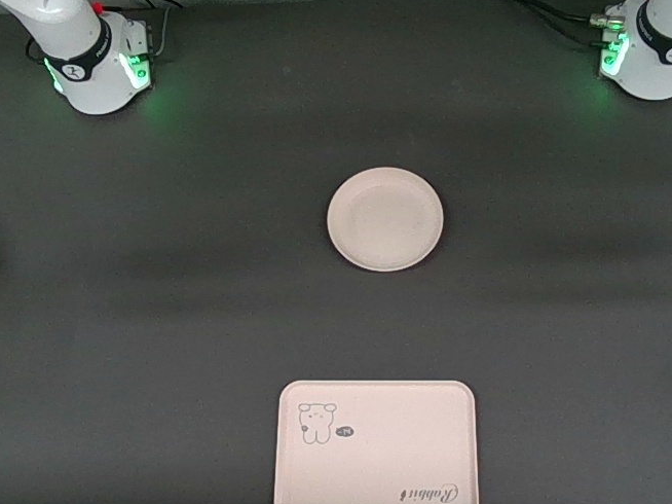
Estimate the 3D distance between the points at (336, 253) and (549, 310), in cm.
36.4
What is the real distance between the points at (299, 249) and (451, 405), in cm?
37.0
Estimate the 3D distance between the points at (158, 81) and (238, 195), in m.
0.304
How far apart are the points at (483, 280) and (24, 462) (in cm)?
78.7
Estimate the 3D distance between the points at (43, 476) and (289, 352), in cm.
42.2
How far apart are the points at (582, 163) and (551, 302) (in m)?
0.275
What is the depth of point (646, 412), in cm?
102.7
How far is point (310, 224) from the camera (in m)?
1.168
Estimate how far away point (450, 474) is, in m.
1.011
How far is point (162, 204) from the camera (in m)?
1.194
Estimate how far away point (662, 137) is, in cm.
119.5
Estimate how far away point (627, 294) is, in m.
1.095
